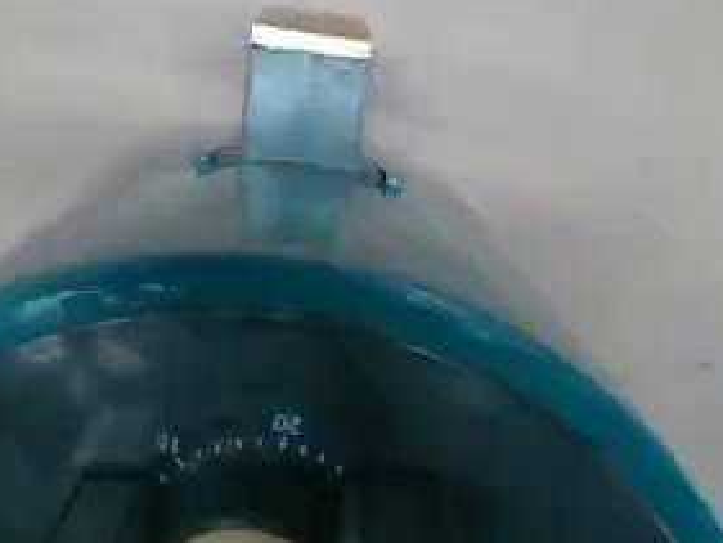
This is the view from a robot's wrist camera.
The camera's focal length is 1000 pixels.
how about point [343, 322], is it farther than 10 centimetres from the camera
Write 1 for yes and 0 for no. 1
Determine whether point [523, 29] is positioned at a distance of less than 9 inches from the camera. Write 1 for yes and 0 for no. 0
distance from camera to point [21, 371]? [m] 0.165 metres.
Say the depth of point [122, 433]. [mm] 167 millimetres.
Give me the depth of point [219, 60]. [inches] 16.3 inches.
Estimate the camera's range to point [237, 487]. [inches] 6.3 inches.
